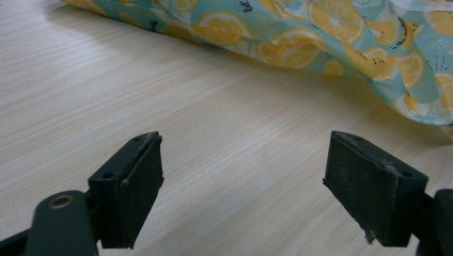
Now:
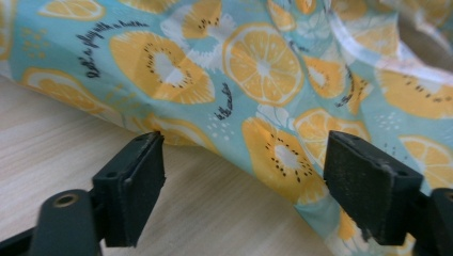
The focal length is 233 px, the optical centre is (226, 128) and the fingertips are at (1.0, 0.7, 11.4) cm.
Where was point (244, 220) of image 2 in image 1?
[328, 114]
